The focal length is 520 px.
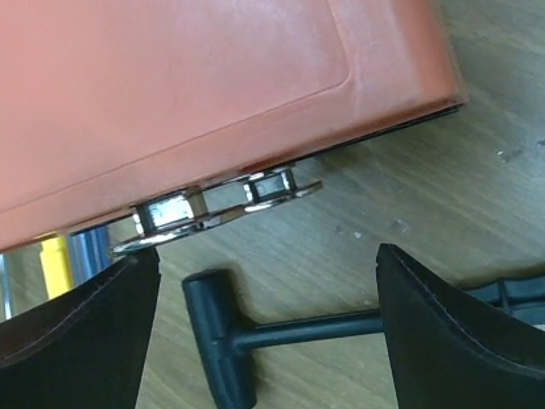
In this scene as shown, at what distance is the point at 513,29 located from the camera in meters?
0.204

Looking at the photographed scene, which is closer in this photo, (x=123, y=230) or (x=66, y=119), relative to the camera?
(x=66, y=119)

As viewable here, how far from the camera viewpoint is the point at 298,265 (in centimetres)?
25.8

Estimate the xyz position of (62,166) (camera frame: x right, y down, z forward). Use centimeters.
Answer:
(-4.7, -0.8, 11.6)

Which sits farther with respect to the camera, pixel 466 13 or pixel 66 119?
pixel 466 13

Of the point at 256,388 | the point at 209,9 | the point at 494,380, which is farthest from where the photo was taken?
the point at 256,388

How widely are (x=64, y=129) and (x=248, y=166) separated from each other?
4.5 centimetres

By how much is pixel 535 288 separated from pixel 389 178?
0.076 m

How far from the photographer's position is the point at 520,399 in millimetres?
57

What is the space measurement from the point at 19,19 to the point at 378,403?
0.739 ft

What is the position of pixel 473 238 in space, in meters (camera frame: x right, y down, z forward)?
(0.088, 0.015, 0.225)

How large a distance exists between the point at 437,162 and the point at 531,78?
51mm

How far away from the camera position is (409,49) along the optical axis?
0.082m

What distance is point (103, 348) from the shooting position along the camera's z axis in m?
0.106

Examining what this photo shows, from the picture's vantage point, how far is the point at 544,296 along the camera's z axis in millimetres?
209

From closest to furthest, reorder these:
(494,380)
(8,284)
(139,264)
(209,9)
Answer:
1. (494,380)
2. (209,9)
3. (139,264)
4. (8,284)

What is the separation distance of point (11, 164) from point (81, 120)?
23 millimetres

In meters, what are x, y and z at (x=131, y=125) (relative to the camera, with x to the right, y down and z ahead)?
(-0.029, -0.016, 0.107)

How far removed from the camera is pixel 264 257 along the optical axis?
26.4cm

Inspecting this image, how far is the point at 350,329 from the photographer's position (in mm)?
240

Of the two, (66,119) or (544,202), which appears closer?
(66,119)

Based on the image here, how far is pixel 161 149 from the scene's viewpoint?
4.15 inches
